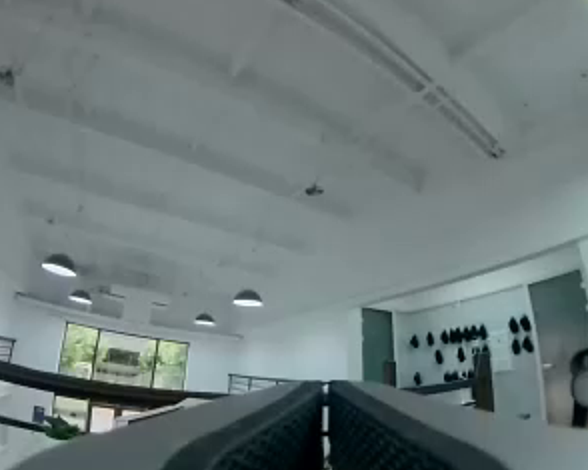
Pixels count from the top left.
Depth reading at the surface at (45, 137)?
It's roughly 11.3 feet from the lens.
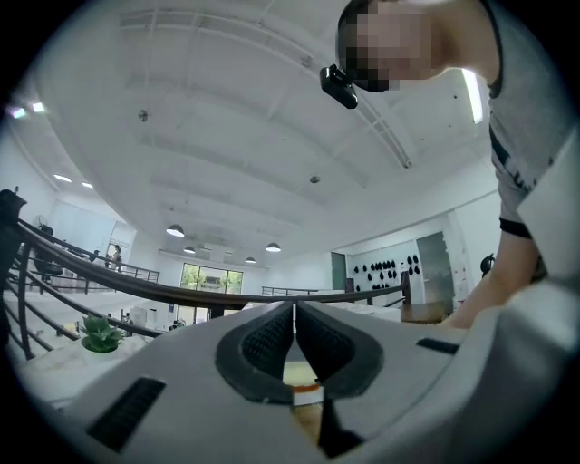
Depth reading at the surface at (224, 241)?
It's roughly 20.6 feet from the lens.
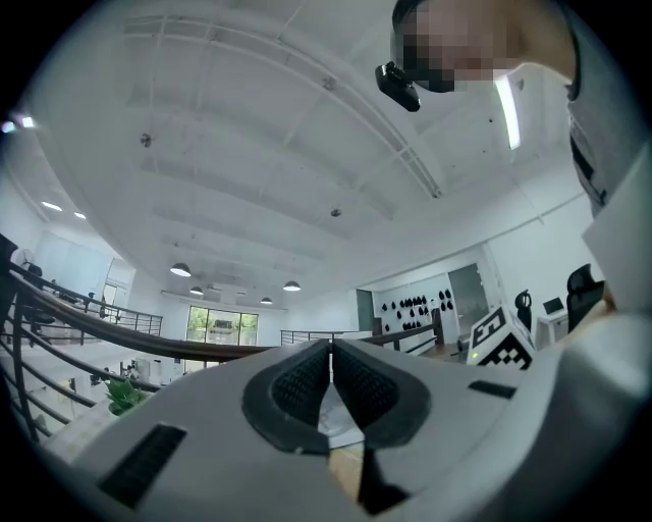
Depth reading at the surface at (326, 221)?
It's roughly 12.9 feet from the lens.
